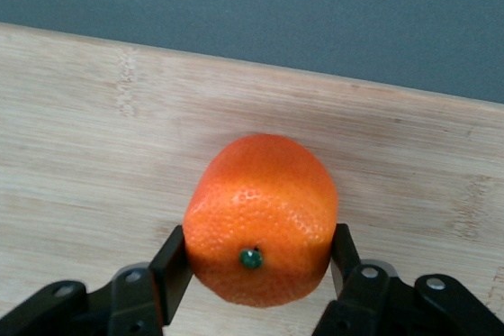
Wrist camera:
Operator: If an object sitting exactly at the photo's centre swapped places with the pale rectangular bamboo cutting board at 111,129, which way would that object move, left or right?
Robot: Left
Operator: In normalised coordinates running from -1 at the left edge to +1 at the right edge, is the pale rectangular bamboo cutting board at 111,129's horizontal coordinate positive or negative?
Robot: Negative
